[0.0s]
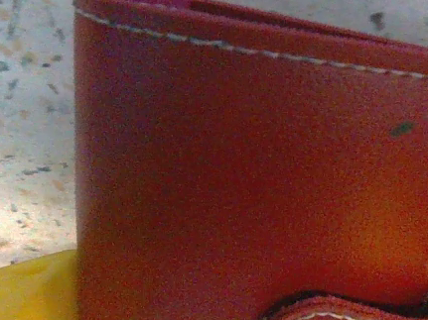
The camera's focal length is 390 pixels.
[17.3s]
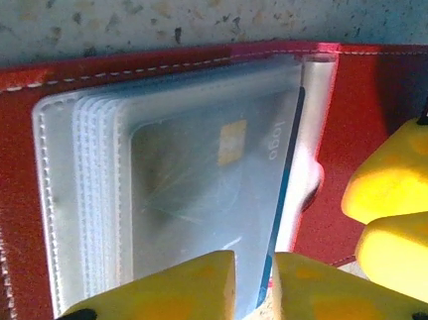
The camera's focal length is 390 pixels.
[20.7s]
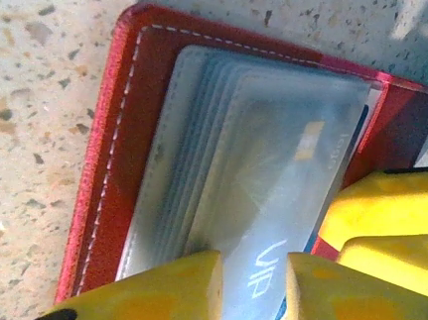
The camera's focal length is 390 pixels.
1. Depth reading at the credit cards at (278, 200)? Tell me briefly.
That's 102 mm.
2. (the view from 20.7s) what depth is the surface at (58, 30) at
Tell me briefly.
That's 61 mm.
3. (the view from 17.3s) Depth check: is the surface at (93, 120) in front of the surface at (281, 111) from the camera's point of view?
Yes
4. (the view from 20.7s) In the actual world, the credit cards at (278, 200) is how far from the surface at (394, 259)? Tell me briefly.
Roughly 35 mm.
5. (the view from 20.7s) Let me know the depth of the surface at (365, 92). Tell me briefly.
Close to 111 mm.
